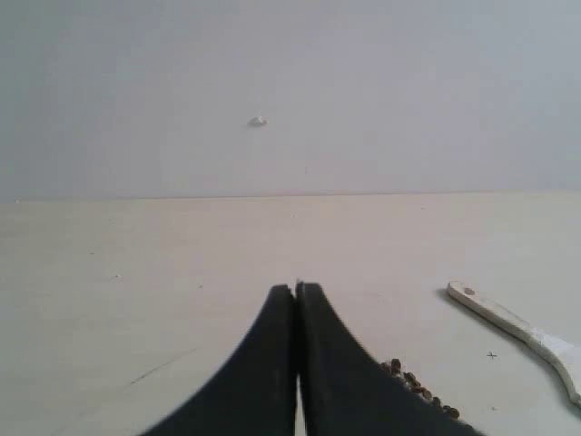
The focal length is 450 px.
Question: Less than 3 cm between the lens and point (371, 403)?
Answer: no

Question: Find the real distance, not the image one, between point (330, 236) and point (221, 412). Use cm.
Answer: 56.1 cm

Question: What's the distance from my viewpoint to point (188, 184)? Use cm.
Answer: 69.0 cm

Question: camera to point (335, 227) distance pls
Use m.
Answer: 0.649 m

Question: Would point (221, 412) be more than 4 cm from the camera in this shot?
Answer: yes

